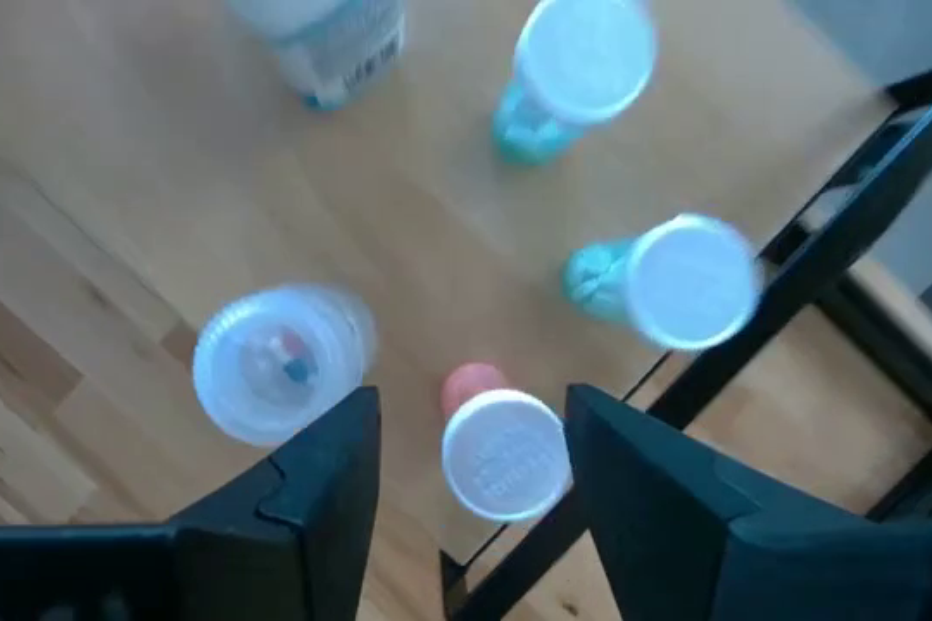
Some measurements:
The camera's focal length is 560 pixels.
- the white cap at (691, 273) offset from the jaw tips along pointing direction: 11 millimeters
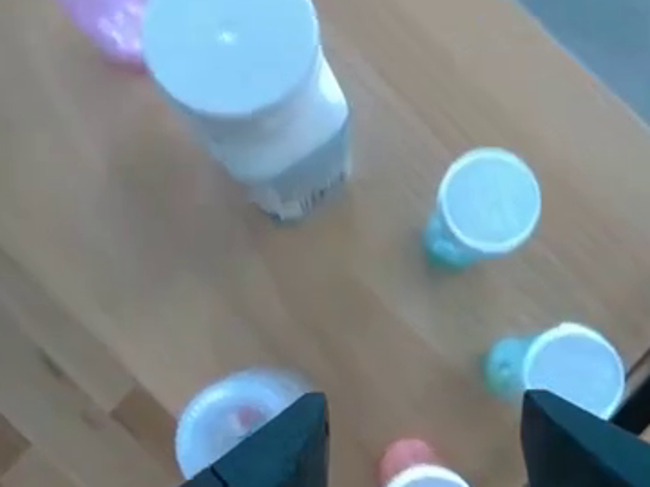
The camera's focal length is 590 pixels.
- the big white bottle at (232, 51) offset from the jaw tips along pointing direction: 43 millimeters
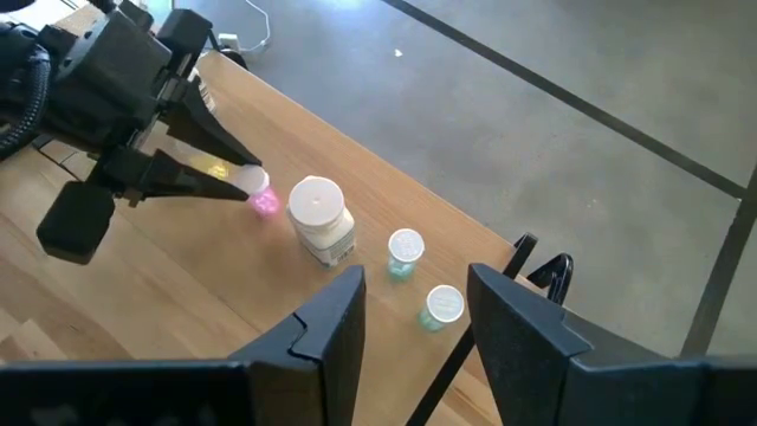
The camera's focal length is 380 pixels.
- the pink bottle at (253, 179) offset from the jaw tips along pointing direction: 202 millimeters
